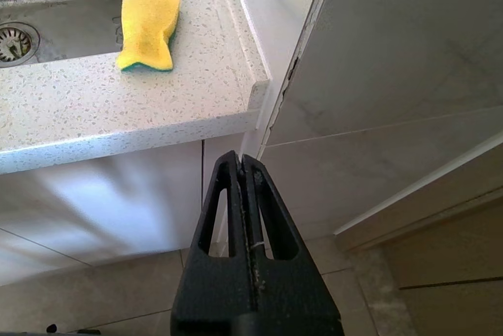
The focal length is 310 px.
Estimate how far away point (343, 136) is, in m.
0.361
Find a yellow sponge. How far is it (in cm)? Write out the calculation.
Position in the image: (148, 15)
Edge pixels: (122, 32), (170, 36)
Apparent size = √((170 − 122)² + (36 − 32)²) = 48 px
Real size ≈ 4.9 cm
Depth = focal length × real size / apparent size = 310 × 4.9 / 48 = 31.6 cm
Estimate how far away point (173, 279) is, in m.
1.138
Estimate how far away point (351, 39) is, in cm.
20.8
